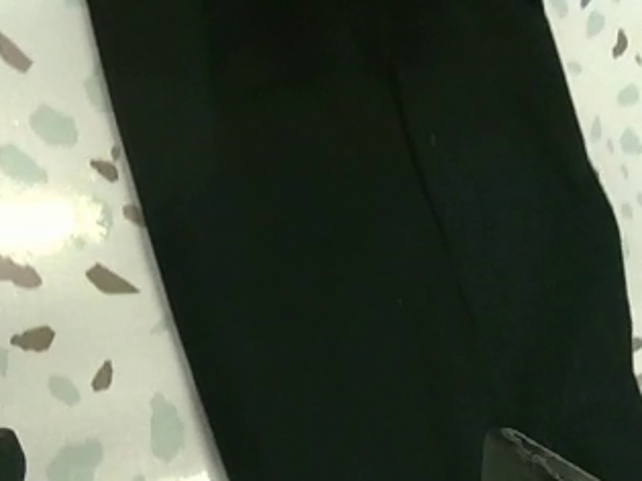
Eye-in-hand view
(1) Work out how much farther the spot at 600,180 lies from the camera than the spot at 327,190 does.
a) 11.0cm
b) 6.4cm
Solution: a) 11.0cm
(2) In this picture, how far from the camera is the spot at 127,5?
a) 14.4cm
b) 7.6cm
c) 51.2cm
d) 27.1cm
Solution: d) 27.1cm
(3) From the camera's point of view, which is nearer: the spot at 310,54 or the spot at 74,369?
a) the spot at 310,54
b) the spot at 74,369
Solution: b) the spot at 74,369
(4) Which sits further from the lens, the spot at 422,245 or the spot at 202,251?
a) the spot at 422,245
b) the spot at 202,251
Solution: a) the spot at 422,245
